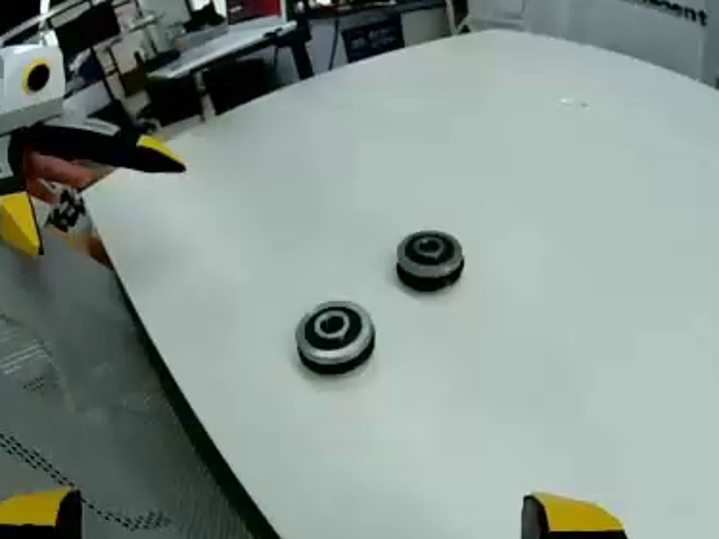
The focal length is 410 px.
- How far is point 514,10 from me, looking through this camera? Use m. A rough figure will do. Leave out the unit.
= 1.88
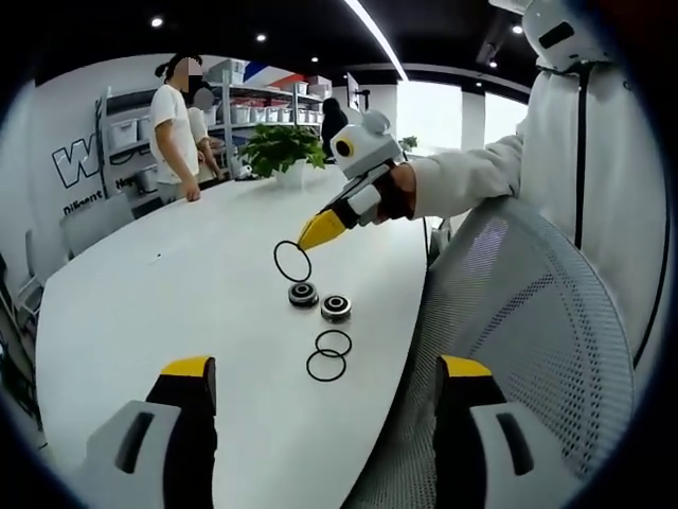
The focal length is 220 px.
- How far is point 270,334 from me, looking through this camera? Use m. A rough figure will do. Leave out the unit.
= 0.27
